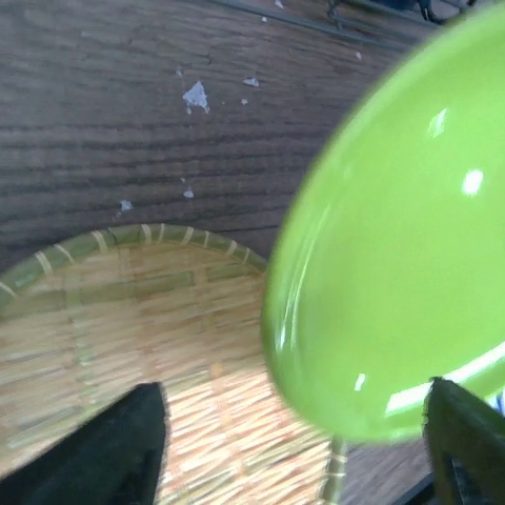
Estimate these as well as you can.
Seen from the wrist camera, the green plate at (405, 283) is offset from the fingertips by 0.036 metres right.
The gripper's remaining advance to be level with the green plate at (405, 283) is 0.047 metres.
